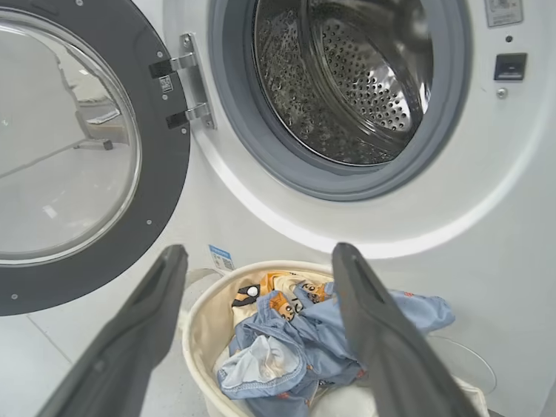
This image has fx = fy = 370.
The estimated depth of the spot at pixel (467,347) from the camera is 47 cm.
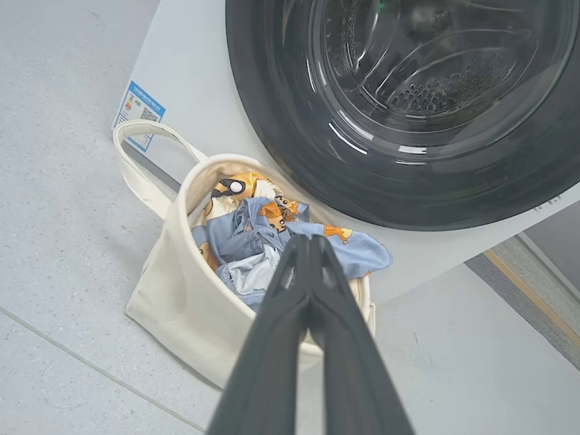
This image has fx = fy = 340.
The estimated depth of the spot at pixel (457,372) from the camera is 88 cm.
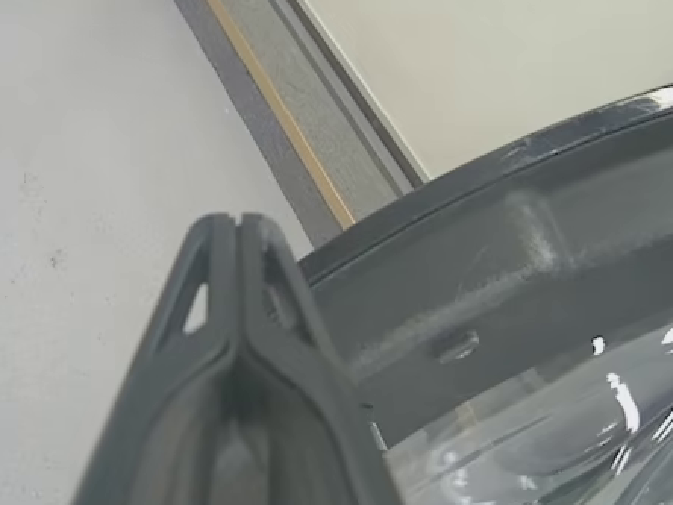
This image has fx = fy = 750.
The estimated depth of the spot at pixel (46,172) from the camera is 104 cm.
